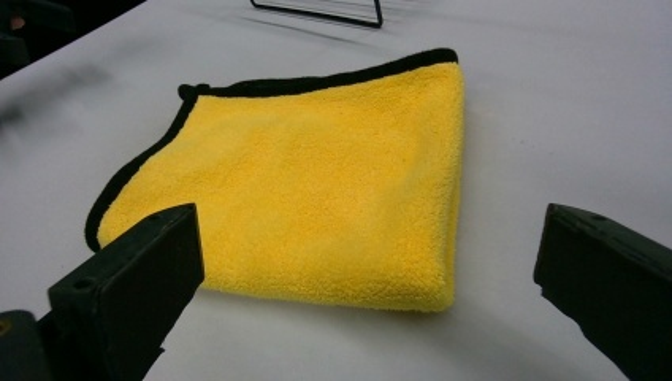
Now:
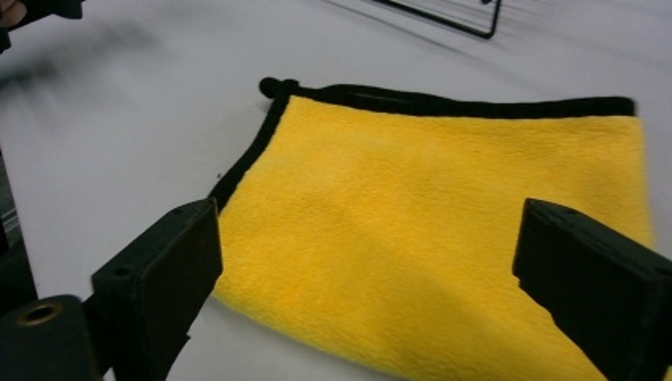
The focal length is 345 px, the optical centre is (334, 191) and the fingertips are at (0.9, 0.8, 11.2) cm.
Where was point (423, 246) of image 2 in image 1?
[285, 192]
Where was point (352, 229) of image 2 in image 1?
[232, 189]
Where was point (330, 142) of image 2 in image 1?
[225, 126]
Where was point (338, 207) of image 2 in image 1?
[222, 174]
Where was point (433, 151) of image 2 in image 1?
[304, 119]
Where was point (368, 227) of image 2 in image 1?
[245, 186]
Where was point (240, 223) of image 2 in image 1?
[139, 196]
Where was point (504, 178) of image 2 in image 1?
[359, 130]
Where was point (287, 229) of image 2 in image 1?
[179, 197]
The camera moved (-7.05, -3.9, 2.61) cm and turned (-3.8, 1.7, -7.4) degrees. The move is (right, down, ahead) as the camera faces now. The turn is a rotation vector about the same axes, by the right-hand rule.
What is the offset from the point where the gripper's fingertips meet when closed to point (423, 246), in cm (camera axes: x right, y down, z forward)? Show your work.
Match in image 1: (285, 192)
Lens distortion: small
Corrected for the turn = (285, 192) rotated by (3.8, -1.7, 7.4) degrees = (276, 162)
Disparity in x = 276 - 423 = -147 px
Pixels from centre = 276 - 334 = -58 px
Depth = (focal length * move right - pixels from centre * move ahead) / disparity = (345 * (-7.05) - (-58) * 2.61) / (-147) = (-2432.25 - (-151.38)) / (-147) = -2280.87 / (-147) = 15.5 cm
Right of the camera = (x - centre x) * depth / focal length = (423 - 334) * 15.5 / 345 = 4.0 cm
Down from the camera = (y - centre y) * depth / focal length = (246 - 191) * 15.5 / 345 = 2.5 cm
From the fingertips = (right, down, depth) - fingertips = (4.0, 2.5, 15.5) - (0.9, 0.8, 11.2) = (3.1, 1.7, 4.3) cm
Would the fingertips close on that exact spot? no
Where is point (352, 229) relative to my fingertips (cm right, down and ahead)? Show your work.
Match in image 1: (232, 189)
Lens distortion: small
Corrected for the turn = (232, 189) rotated by (3.8, -1.7, 7.4) degrees = (223, 152)
Disparity in x = 223 - 352 = -129 px
Pixels from centre = 223 - 334 = -111 px
Depth = (focal length * move right - pixels from centre * move ahead) / disparity = (345 * (-7.05) - (-111) * 2.61) / (-129) = (-2432.25 - (-289.71)) / (-129) = -2142.54 / (-129) = 16.6 cm
Right of the camera = (x - centre x) * depth / focal length = (352 - 334) * 16.6 / 345 = 0.9 cm
Down from the camera = (y - centre y) * depth / focal length = (229 - 191) * 16.6 / 345 = 1.8 cm
From the fingertips = (right, down, depth) - fingertips = (0.9, 1.8, 16.6) - (0.9, 0.8, 11.2) = (0.0, 1.0, 5.4) cm
Would the fingertips close on that exact spot? no
